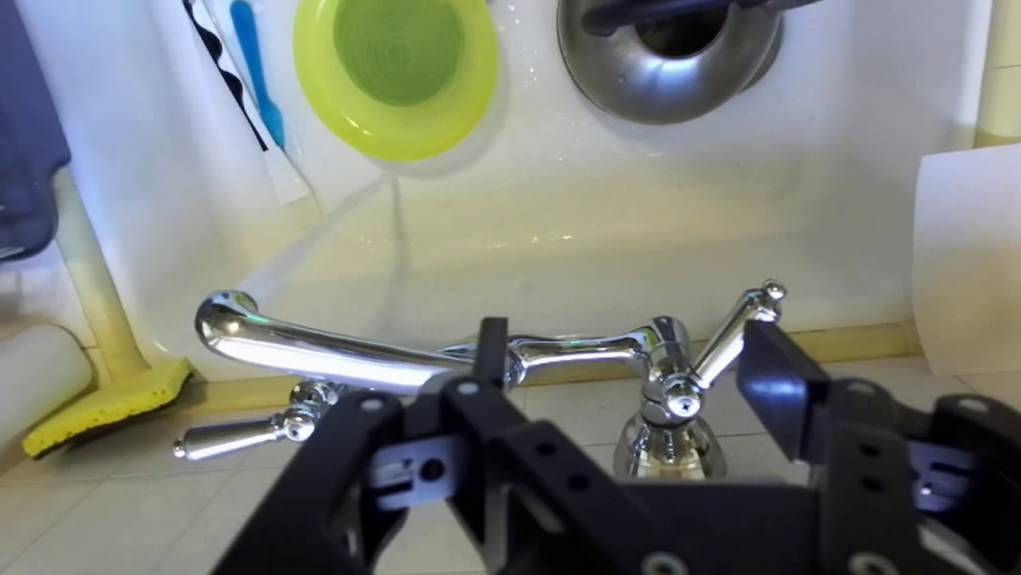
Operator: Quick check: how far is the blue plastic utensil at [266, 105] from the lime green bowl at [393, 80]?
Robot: I get 15.4 cm.
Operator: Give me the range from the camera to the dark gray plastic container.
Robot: Roughly 45.9 cm.
